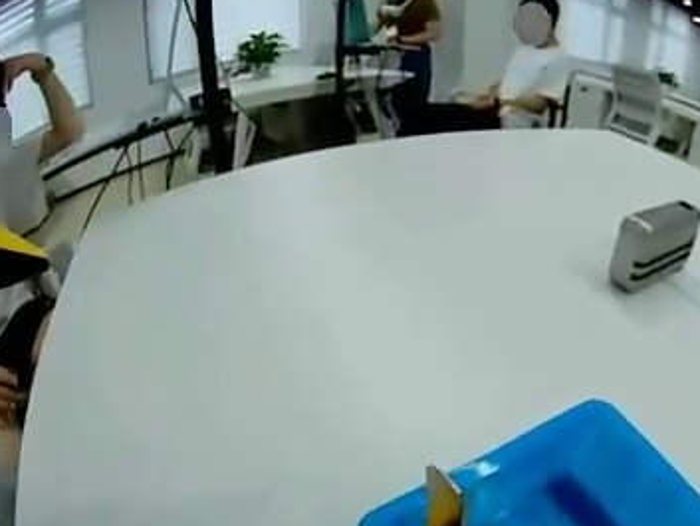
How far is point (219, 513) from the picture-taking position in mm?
182

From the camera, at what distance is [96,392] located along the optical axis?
0.869 feet

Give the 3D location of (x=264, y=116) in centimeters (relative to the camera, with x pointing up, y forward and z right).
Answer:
(92.2, 249.5, -56.1)

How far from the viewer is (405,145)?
27.60 inches

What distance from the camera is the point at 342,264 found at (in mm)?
373

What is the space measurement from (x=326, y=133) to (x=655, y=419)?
2486mm

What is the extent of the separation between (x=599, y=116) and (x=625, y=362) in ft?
9.031

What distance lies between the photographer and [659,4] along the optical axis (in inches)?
135.89

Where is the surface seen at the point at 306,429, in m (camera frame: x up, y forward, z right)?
(-0.092, 0.224, -0.027)

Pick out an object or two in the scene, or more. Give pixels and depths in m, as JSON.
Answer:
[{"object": "small grey box", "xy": [655, 243], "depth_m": 0.279}]

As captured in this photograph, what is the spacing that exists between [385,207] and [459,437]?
31.0 cm

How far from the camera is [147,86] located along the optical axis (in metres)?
3.397

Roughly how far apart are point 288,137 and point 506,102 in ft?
4.419

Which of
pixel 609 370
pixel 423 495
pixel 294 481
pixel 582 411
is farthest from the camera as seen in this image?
pixel 609 370

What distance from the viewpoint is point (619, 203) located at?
0.477 m

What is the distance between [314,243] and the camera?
1.358ft

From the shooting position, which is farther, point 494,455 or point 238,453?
point 238,453

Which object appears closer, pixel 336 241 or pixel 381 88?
pixel 336 241
